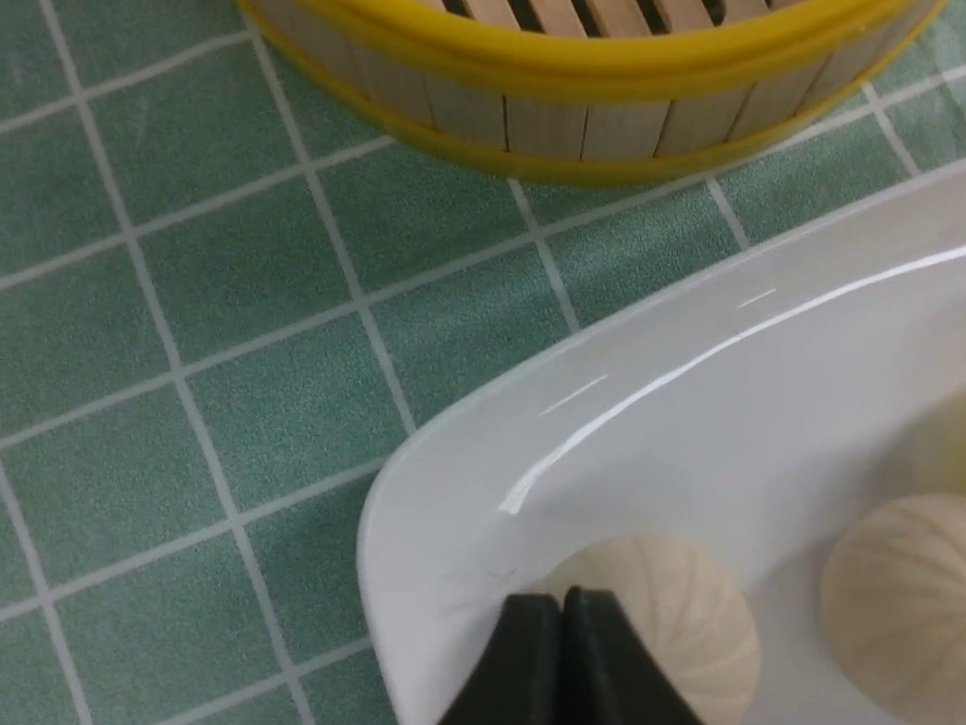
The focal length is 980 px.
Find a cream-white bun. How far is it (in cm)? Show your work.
Pixel: (694, 619)
Endpoints: (587, 548), (758, 682)
Size in pixels = sqrt((758 - 587)**2 + (682 - 548)**2) = 217 px
Physical size ~ 4.7 cm
Depth = focal length * physical size / size in pixels = 980 * 4.7 / 217 = 21.2 cm
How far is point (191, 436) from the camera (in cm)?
24.6
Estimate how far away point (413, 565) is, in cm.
22.2
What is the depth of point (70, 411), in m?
0.247
